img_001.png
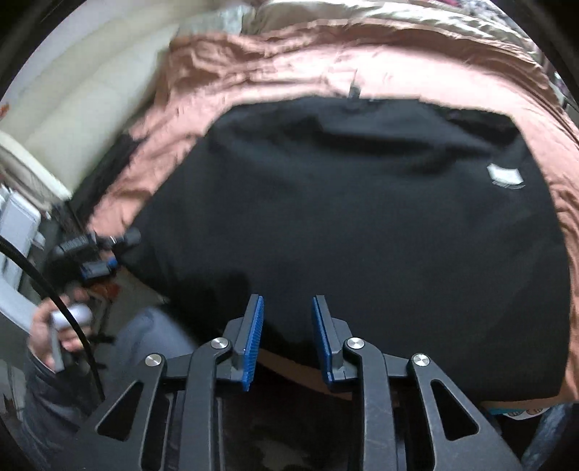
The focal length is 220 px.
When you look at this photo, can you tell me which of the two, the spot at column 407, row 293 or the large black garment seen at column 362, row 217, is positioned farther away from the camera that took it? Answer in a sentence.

My answer is the large black garment seen at column 362, row 217.

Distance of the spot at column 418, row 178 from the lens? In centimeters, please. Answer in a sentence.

The camera is 17.5 cm from the spot at column 418, row 178.

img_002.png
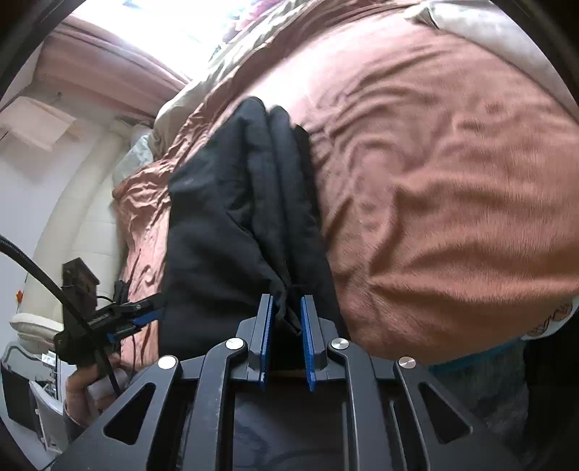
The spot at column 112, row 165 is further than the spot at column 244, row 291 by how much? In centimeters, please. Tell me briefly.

Something like 140.6 cm.

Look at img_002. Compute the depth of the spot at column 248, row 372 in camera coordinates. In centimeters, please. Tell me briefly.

7.0 cm.

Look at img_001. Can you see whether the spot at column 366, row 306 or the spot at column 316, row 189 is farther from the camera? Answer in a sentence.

The spot at column 316, row 189, it's more distant.

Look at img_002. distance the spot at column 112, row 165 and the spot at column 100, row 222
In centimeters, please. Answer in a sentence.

It comes to 66.9 cm.

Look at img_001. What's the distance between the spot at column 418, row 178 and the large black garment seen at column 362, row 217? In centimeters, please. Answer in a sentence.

They're about 7.1 cm apart.

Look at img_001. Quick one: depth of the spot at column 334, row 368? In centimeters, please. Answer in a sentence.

It's about 6.9 cm away.

